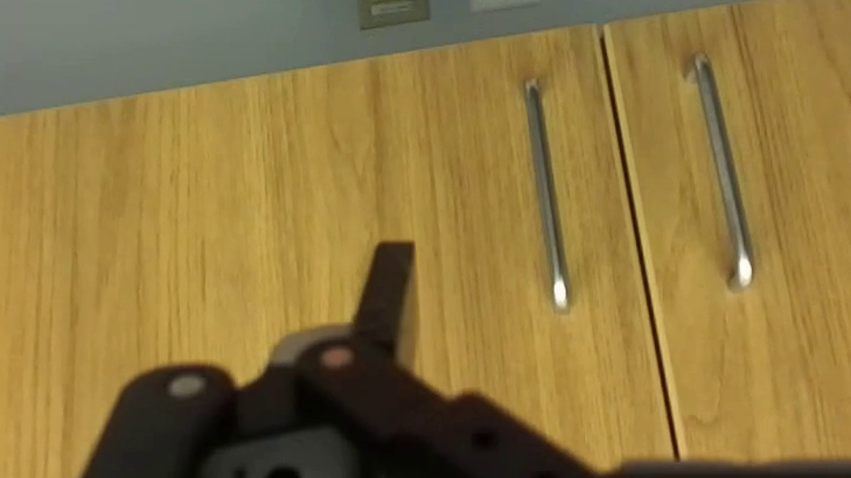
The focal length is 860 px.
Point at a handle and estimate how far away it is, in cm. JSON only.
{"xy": [738, 229], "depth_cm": 36.2}
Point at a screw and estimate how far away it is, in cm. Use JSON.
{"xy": [188, 382], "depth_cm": 10.7}
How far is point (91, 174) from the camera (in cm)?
43.6
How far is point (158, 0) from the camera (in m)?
0.869
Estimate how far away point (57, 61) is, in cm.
86.0
